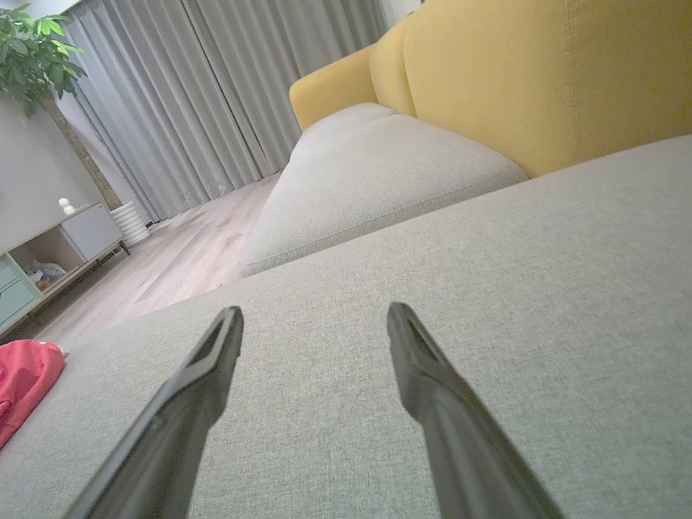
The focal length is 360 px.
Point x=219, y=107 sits 350.2 cm from the camera.
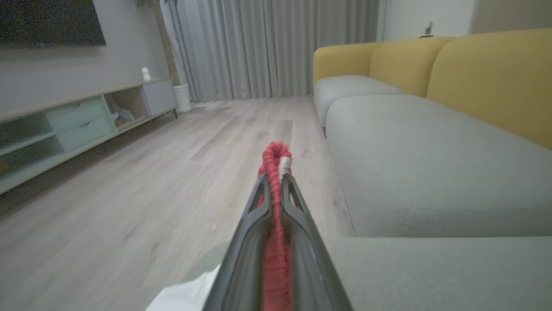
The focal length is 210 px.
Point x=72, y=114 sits 140.1 cm from the camera.
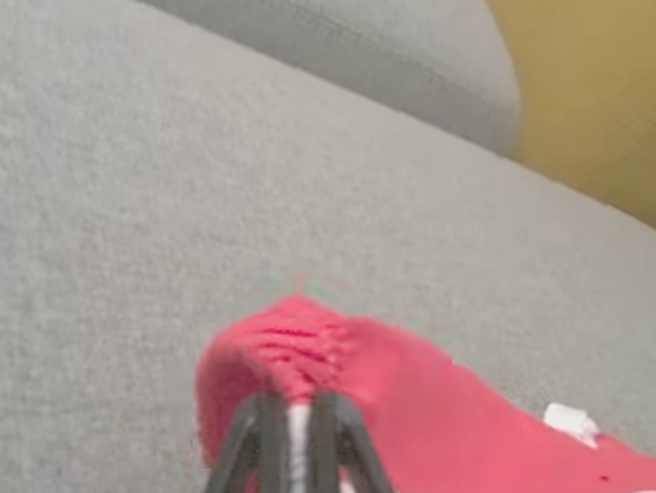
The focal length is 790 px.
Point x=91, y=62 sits 27.0 cm from the camera.
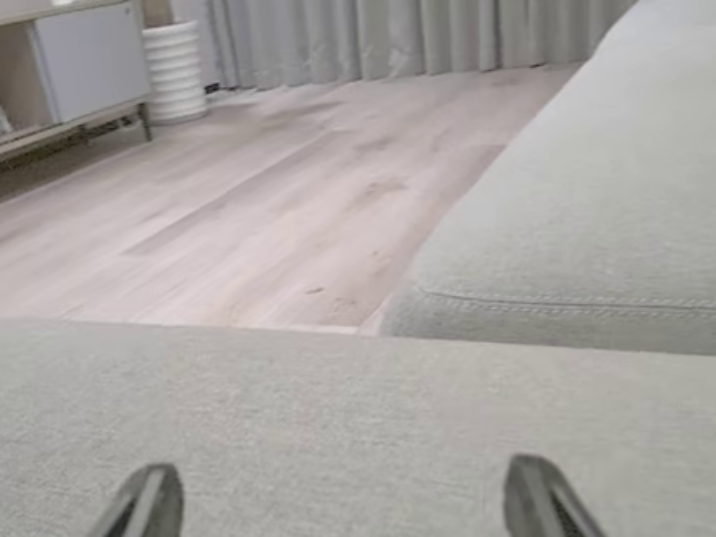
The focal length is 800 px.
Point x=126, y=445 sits 30.5 cm from the camera.
